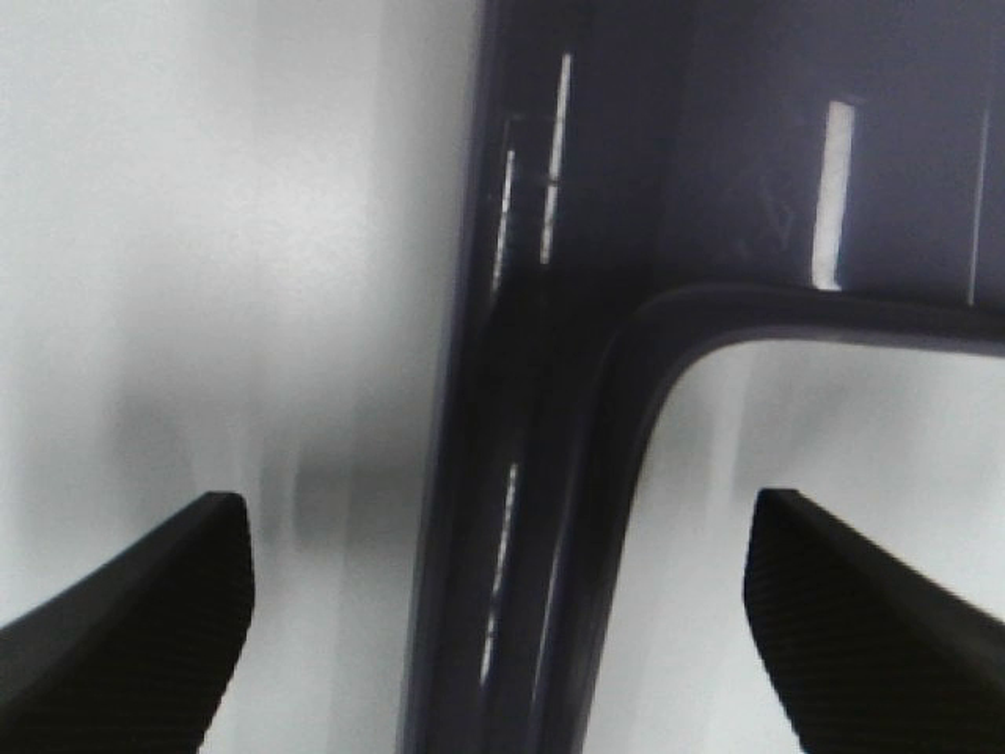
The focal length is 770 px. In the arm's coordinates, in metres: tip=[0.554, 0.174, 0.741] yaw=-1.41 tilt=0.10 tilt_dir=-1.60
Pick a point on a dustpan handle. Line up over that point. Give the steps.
Dustpan handle: pixel (520, 472)
Going straight down, the gripper lands at: (480, 441)
Gap right in the image ~ 0.008 m
Gap up in the image ~ -0.007 m
Image right, in the arm's axes = (cos(yaw), sin(yaw)) = (cos(-1.41), sin(-1.41)) = (0.160, -0.987)
Image up, in the arm's axes = (-sin(yaw), cos(yaw)) = (0.987, 0.160)
Move = gap right * image right + gap up * image up = 0.008 * (0.160, -0.987) + (-0.007) * (0.987, 0.160) = (-0.006, -0.009) m
New position = tip + move = (0.554, 0.174) + (-0.006, -0.009) = (0.548, 0.165) m
Distance to move = sqrt((-0.006)**2 + (-0.009)**2) = 0.011 m
Lined up already (within 0.02 m)? 0.011 < 0.02, so yes
